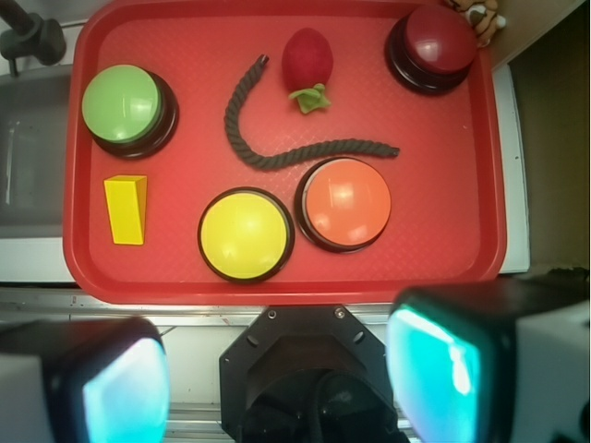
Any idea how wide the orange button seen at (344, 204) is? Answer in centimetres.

around 7.9 centimeters

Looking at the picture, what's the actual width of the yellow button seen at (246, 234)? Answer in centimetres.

around 7.9 centimeters

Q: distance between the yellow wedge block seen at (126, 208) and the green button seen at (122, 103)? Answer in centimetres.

around 8.9 centimeters

